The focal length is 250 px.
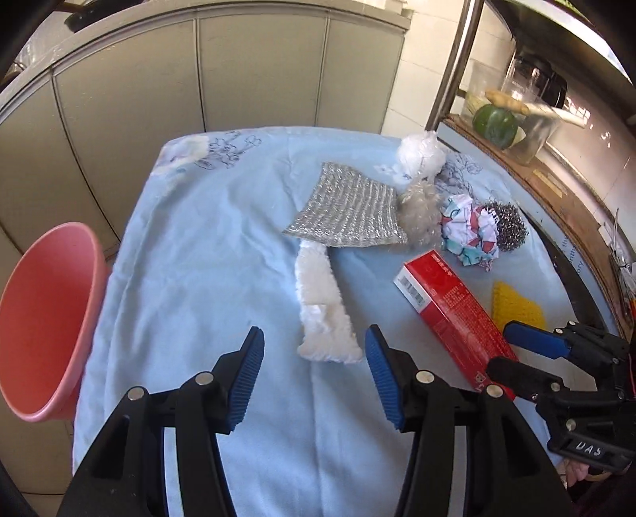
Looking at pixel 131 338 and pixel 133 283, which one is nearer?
pixel 131 338

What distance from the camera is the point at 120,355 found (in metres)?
0.118

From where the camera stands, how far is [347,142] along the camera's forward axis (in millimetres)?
293

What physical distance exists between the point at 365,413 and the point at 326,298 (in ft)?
0.263

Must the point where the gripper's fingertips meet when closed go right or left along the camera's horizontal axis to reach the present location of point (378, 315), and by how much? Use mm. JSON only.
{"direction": "right", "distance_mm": 45}

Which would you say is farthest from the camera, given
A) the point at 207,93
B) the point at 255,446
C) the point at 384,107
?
the point at 384,107

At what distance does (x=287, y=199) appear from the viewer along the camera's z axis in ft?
0.745

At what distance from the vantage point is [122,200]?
0.562 meters

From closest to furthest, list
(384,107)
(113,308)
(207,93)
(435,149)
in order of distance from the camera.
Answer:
(113,308) → (435,149) → (207,93) → (384,107)

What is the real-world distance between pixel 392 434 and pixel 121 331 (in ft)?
0.637

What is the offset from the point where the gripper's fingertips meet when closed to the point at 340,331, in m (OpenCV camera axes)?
(0.016, 0.004, 0.021)

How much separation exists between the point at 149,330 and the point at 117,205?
2.296 ft

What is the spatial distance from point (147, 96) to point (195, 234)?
0.565 m

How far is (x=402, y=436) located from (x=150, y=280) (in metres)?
0.213

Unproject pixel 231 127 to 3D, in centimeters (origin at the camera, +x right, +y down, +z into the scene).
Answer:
(-25.9, -43.7, 62.8)

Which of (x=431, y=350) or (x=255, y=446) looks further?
(x=431, y=350)

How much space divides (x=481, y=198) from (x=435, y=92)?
0.726 metres

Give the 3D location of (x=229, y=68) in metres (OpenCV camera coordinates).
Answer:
(-0.236, -0.550, 0.467)

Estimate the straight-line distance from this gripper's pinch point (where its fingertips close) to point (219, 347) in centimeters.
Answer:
6.5

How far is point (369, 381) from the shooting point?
0.142 meters

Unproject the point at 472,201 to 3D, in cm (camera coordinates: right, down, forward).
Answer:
(13.9, -6.1, 18.1)

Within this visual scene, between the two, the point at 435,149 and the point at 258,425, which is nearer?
the point at 258,425

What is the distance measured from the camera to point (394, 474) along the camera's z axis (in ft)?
0.346

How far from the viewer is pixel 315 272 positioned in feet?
0.579

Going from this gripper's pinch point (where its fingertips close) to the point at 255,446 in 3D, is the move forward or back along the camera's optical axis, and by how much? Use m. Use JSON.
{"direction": "back", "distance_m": 0.019}

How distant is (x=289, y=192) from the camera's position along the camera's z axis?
23.3 centimetres

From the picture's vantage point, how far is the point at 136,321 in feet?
0.454
